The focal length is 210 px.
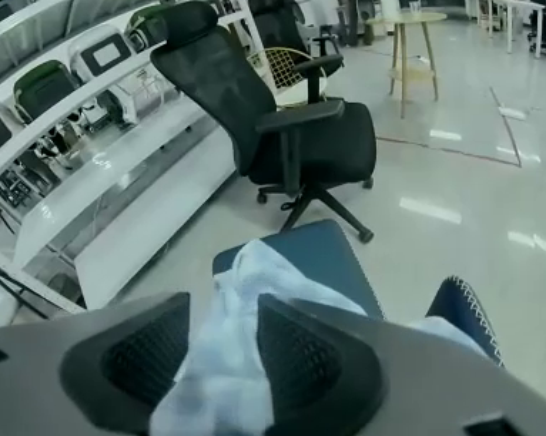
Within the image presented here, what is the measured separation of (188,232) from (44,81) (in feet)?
3.96

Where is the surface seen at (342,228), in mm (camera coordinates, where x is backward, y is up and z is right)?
(-1119, -57, 356)

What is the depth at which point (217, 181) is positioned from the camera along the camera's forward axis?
4.462 feet

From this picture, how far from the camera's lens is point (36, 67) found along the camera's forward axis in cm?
45.0

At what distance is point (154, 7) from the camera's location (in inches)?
29.25

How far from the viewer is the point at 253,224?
128.5 cm

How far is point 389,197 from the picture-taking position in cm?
116.1

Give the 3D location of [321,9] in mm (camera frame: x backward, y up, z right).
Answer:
(-3306, 4155, 1271)

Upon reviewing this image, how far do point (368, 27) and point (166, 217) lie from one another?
4435 mm

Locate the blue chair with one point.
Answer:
(341, 254)

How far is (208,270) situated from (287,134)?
0.86 meters

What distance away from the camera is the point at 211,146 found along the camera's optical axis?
67.04 inches

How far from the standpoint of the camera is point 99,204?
50.45 inches

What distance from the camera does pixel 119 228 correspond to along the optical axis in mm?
1274

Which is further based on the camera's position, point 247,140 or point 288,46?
point 288,46

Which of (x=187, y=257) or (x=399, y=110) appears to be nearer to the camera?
(x=187, y=257)

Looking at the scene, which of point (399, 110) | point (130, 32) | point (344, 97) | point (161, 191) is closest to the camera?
point (130, 32)

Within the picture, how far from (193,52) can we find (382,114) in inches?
63.91
